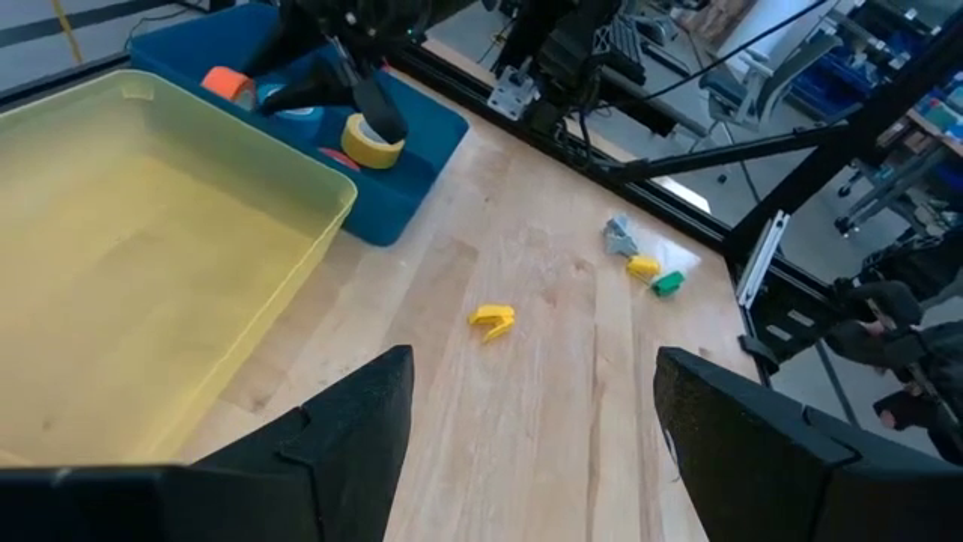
> From the tips of the fingers, how far is it to the yellow roll @ (366,148)?
A: 9 in
B: 17 in
C: 64 in
D: 33 in
B: 17 in
> Is the blue roll @ (298,121) leftward or rightward of the gripper?
A: left
B: right
A: left
> How far is the fingertip position from the yellow bin @ (172,217)?
A: 14 in
B: 26 in
A: 14 in
